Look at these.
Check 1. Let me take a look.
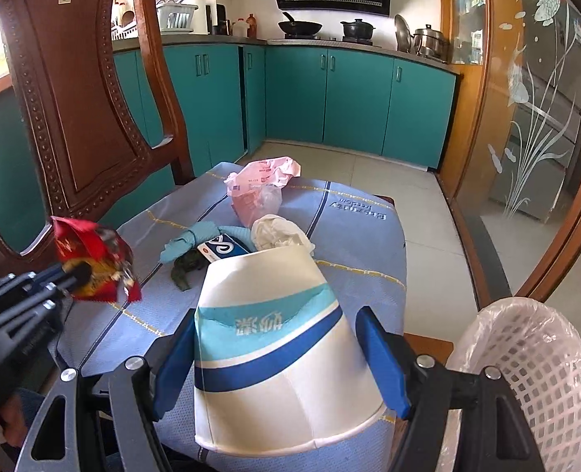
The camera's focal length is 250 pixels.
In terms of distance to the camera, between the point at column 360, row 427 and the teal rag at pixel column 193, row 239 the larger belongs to the teal rag at pixel column 193, row 239.
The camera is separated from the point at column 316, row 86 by 56.7 in.
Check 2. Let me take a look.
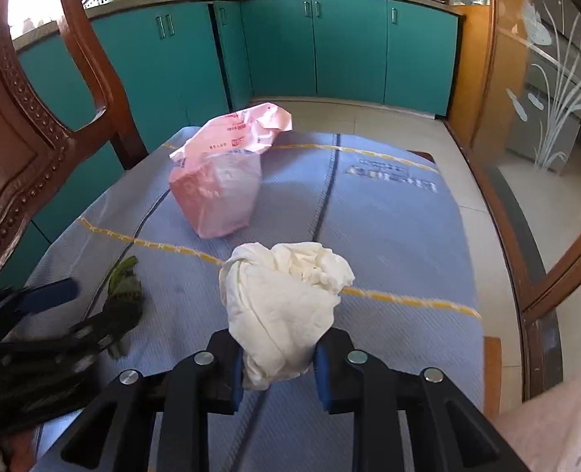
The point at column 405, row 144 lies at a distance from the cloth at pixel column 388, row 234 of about 45.9 in.
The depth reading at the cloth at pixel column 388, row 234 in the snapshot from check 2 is 7.2 in.
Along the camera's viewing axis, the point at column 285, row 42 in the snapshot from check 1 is 50.5 in out.
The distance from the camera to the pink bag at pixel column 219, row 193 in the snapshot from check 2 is 6.3 in.
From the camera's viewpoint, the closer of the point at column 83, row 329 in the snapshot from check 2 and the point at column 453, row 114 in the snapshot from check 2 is the point at column 83, row 329 in the snapshot from check 2.
